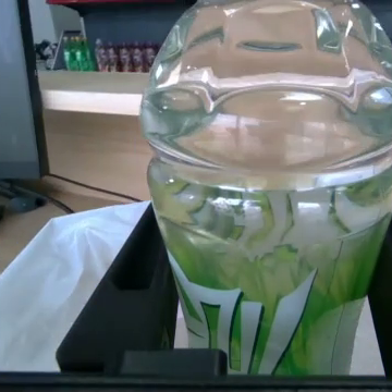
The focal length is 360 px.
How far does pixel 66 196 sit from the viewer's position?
534mm

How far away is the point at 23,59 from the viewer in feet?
1.069

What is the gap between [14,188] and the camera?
0.548 m

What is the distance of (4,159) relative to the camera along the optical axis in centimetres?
34.9

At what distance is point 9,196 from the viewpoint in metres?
0.537

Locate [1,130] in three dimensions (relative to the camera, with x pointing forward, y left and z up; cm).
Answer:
(34.3, 17.2, 5.9)

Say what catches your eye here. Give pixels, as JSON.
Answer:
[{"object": "bottle", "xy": [275, 218]}, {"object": "bag", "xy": [39, 294]}]

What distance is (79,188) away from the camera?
20.90 inches

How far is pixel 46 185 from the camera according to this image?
1.826ft

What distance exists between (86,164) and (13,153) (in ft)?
0.515

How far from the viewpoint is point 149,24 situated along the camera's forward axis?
1.729 metres

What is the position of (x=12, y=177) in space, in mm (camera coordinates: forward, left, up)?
(351, 167, 17)
